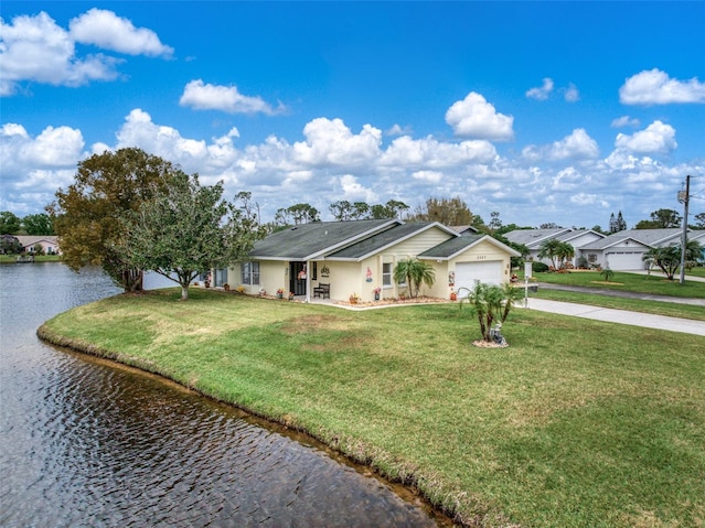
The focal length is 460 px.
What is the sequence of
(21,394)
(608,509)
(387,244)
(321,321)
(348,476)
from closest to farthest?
(608,509), (348,476), (21,394), (321,321), (387,244)

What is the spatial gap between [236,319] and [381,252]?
743 cm

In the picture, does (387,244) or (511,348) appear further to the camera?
(387,244)

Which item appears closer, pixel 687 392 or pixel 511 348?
pixel 687 392

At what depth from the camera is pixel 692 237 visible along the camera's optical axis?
4796 cm

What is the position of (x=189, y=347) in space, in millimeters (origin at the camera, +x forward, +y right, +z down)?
(15248, -5453, 2804)

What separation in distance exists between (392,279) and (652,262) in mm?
28713

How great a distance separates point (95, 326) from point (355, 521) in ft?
54.6

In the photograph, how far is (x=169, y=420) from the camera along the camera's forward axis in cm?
1057

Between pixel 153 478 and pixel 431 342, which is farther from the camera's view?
pixel 431 342

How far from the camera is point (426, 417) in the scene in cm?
922

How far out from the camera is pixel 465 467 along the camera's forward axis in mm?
7485

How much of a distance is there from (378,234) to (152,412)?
15782 millimetres

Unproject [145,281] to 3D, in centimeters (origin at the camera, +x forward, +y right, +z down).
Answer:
(4324, -1964, 168)

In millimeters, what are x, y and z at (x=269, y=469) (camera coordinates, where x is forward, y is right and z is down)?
(8274, -1500, 3722)

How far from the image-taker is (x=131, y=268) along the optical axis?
84.0 feet

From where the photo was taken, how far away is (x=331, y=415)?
979 centimetres

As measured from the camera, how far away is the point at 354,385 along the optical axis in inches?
438

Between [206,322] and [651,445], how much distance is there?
15.0 metres

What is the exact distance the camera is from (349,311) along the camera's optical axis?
19453 mm

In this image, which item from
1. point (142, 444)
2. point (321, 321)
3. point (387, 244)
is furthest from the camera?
point (387, 244)

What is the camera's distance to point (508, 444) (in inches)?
316

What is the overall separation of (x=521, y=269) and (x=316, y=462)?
36932mm
